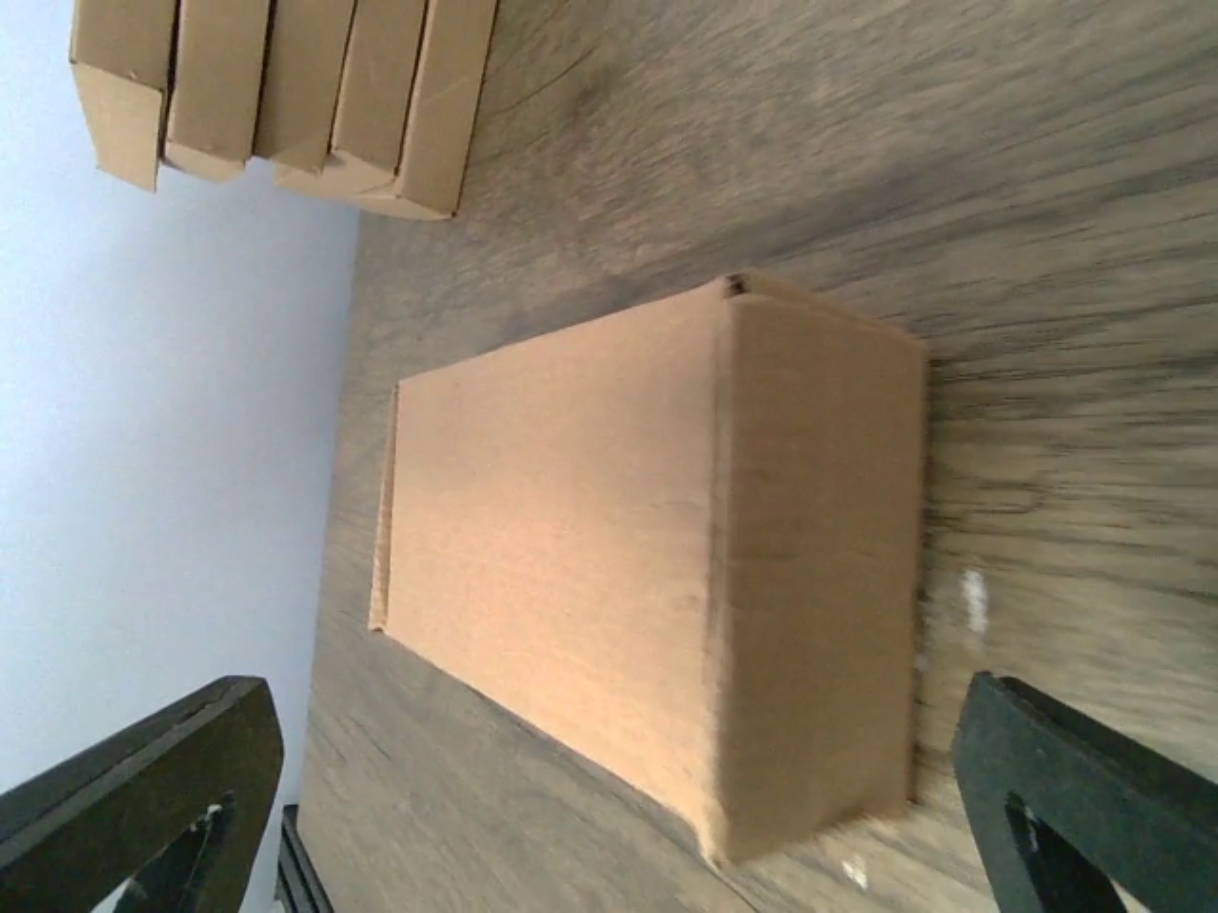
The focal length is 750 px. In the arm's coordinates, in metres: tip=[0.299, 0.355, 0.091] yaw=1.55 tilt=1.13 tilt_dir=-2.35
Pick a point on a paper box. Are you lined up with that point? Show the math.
Paper box: pixel (221, 33)
Going straight down, the gripper lands at: (971, 697)
Offset right in the picture ≈ -0.219 m
Offset up in the picture ≈ 0.253 m
Picture right, in the arm's axes = (cos(yaw), sin(yaw)) = (cos(1.55), sin(1.55)) = (0.021, 1.000)
Picture up, in the arm's axes = (-sin(yaw), cos(yaw)) = (-1.000, 0.021)
Move = offset right · picture right + offset up · picture up = -0.219 · (0.021, 1.000) + 0.253 · (-1.000, 0.021) = (-0.258, -0.214) m
New position = tip + move = (0.299, 0.355) + (-0.258, -0.214) = (0.041, 0.141) m
Distance to move = √((-0.258)² + (-0.214)²) = 0.335 m
Lined up (within 0.02 m)? 0.335 ≥ 0.02, so no
